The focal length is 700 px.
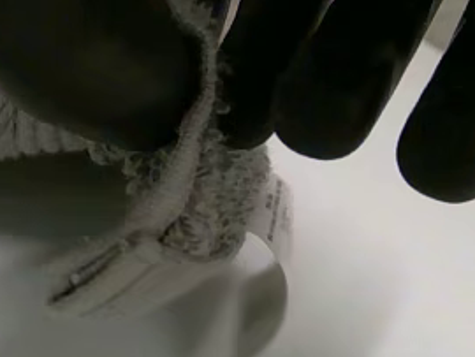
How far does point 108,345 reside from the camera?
16.3 cm

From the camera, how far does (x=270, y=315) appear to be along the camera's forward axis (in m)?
0.198

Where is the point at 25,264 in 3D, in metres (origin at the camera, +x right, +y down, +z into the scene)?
(-0.052, 0.021, 0.170)

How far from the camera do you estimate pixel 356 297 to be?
0.226 metres

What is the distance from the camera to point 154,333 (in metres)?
0.173

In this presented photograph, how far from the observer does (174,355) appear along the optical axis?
170mm

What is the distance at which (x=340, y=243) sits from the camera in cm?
24.9

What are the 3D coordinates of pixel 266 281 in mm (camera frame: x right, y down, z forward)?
(9, 32, 210)

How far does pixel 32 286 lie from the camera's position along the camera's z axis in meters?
0.166

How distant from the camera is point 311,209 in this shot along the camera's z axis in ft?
0.850

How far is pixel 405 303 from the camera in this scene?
23.7cm
